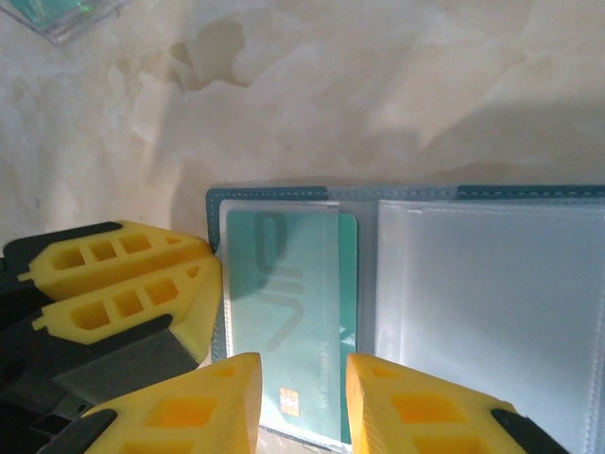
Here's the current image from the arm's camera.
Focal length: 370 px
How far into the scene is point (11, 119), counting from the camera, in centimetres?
That's 22.9 centimetres.
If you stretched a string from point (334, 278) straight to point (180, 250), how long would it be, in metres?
Roughly 0.064 metres in a straight line.
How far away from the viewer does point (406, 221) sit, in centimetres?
I'd estimate 11.7 centimetres.
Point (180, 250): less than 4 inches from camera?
no
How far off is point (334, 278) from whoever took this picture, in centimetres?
About 13.0 centimetres.
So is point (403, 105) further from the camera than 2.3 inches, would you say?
yes
